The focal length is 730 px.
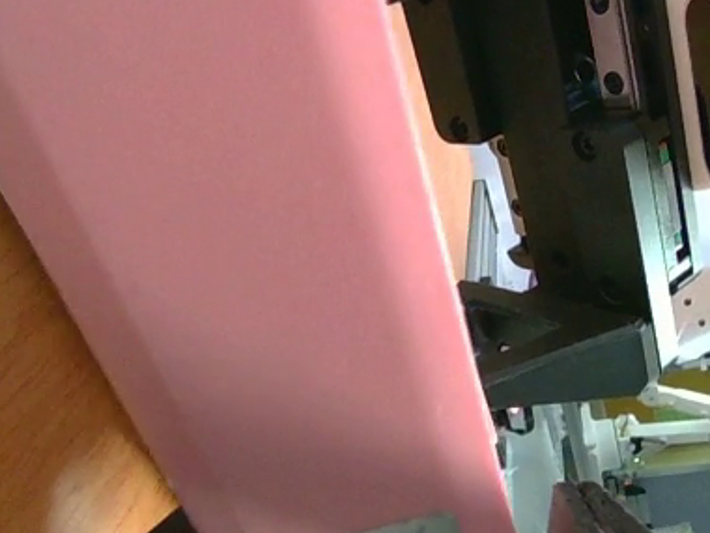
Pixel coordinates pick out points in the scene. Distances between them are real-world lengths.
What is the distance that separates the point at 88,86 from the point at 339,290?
25mm

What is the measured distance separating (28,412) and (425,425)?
0.090 m

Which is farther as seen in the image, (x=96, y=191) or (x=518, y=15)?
(x=518, y=15)

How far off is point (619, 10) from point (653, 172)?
1.52 inches

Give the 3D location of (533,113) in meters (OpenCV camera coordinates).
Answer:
(0.047, -0.041, 0.191)

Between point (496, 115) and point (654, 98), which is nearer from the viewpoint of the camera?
point (654, 98)

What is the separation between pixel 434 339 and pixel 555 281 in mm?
155

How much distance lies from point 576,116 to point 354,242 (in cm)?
13.7

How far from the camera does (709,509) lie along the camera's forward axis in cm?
341.5

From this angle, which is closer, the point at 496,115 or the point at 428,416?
the point at 428,416

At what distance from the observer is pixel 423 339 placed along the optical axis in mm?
66

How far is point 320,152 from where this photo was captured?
2.29 inches

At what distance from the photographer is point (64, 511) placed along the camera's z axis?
0.135 m

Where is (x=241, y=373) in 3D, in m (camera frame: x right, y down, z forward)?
(-0.010, 0.010, 0.067)

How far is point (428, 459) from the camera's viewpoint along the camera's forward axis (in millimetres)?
71

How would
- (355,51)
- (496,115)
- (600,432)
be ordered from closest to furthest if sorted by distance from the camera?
(355,51)
(496,115)
(600,432)

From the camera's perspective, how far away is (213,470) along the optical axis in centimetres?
7.2

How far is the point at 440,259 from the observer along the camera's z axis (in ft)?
0.210

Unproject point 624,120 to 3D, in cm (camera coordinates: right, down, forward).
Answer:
(6.4, -3.5, 17.0)

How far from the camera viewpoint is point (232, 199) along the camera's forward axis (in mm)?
60

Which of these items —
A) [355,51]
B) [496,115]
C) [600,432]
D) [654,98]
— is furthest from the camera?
[600,432]

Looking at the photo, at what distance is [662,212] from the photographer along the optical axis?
176 mm

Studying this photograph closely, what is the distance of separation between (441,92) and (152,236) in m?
0.160
